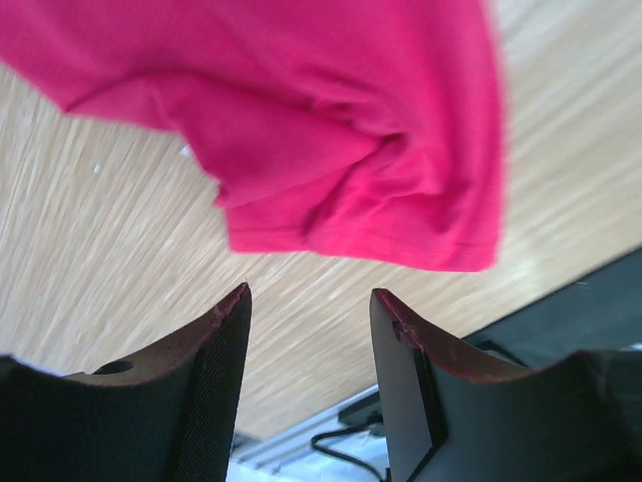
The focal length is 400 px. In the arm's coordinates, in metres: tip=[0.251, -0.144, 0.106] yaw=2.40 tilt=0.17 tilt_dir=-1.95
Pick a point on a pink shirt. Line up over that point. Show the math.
Pink shirt: at (351, 132)
Where the gripper would land: (323, 171)
Gap right in the image ≈ 0.014 m
Gap up in the image ≈ 0.028 m
Image right, in the arm's axes = (cos(yaw), sin(yaw)) = (cos(2.40), sin(2.40)) = (-0.737, 0.675)
Image up, in the arm's axes = (-sin(yaw), cos(yaw)) = (-0.675, -0.737)
Move = gap right × image right + gap up × image up = 0.014 × (-0.737, 0.675) + 0.028 × (-0.675, -0.737) = (-0.029, -0.011) m
Target = tip + move = (0.251, -0.144) + (-0.029, -0.011) = (0.222, -0.155) m
Length of the move = √((-0.029)² + (-0.011)²) = 0.031 m
Lined up before the move (within 0.02 m)? 0.031 ≥ 0.02, so no
